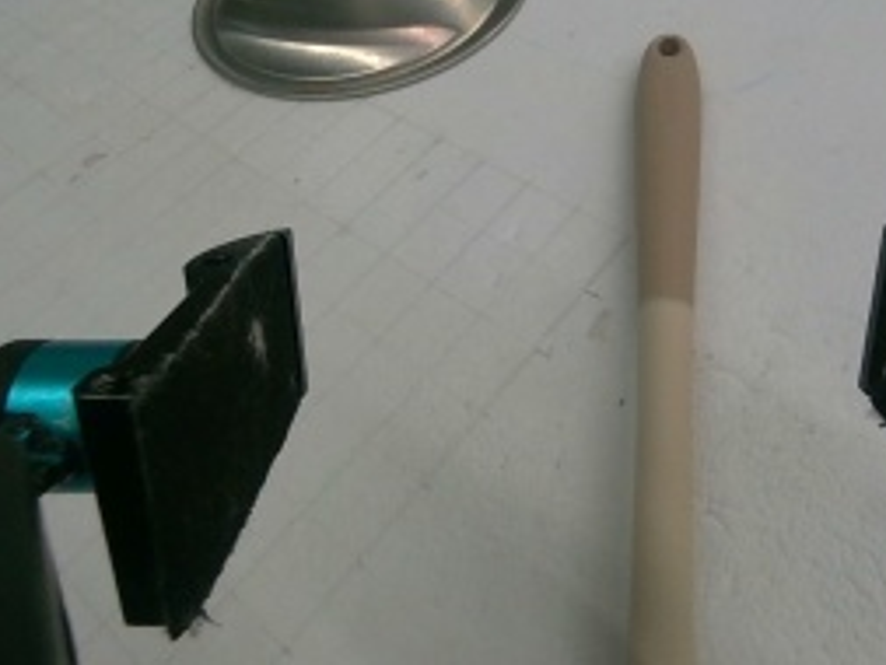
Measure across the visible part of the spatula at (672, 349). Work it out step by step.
True size ≈ 1.4 cm
Endpoints: (637, 349), (693, 350)
Size in the image = √((693 − 637)² + (350 − 349)²) = 56 px
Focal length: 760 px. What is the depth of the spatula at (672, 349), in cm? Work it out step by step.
Distance from the camera = focal length × true size / size in the image = 760 × 1.4 / 56 = 19.0 cm
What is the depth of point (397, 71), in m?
0.29
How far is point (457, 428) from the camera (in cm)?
20.1
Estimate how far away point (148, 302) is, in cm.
23.7
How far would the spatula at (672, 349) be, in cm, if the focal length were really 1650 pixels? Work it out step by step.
Distance from the camera = focal length × true size / size in the image = 1650 × 1.4 / 56 = 41.2 cm
